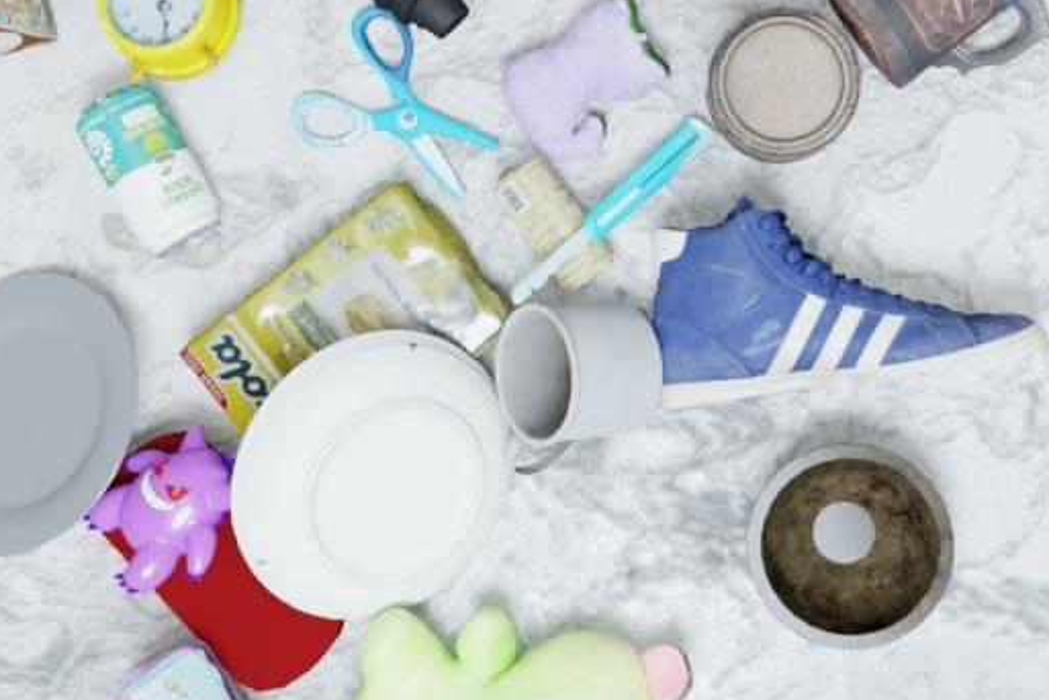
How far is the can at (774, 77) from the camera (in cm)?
112.2
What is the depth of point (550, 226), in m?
1.134
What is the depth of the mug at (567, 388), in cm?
112.5
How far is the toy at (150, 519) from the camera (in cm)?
112.0
